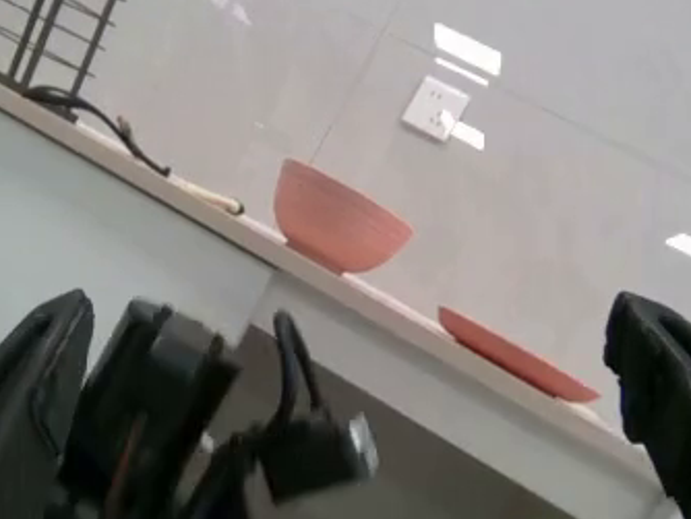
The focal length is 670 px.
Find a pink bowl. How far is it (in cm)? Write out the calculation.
Location: (340, 228)
Edge pixels: (276, 194), (391, 255)
Size in the image = √((391 - 276)² + (255 - 194)²) = 130 px
Actual size ≈ 12.6 cm
Distance = focal length × actual size / size in the image = 670 × 12.6 / 130 = 64.9 cm
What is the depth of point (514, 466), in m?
0.551
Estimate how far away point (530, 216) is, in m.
1.112
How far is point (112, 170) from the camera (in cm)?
61.1
